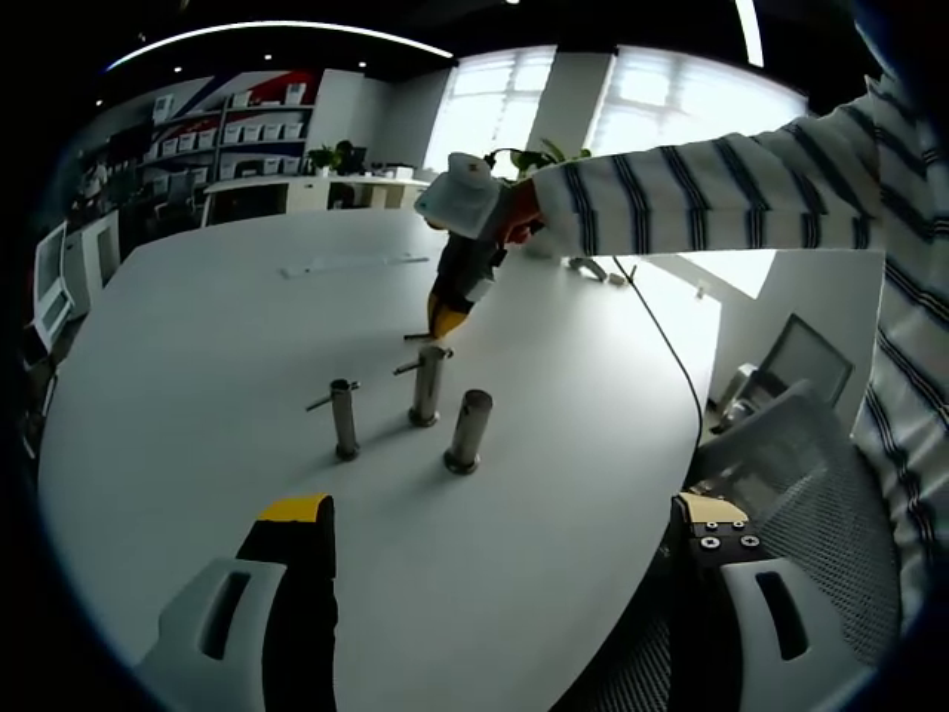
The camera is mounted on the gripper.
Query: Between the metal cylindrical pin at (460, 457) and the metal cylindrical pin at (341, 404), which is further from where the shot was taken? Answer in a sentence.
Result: Between the metal cylindrical pin at (341, 404) and the metal cylindrical pin at (460, 457), the one lying at greater depth is the metal cylindrical pin at (460, 457).
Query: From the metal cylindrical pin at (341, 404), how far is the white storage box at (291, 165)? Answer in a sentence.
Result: The real-world distance between the metal cylindrical pin at (341, 404) and the white storage box at (291, 165) is approximately 507.3 centimetres.
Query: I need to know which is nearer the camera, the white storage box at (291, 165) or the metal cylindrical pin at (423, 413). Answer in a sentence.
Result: Between the white storage box at (291, 165) and the metal cylindrical pin at (423, 413), the one more in the foreground is the metal cylindrical pin.
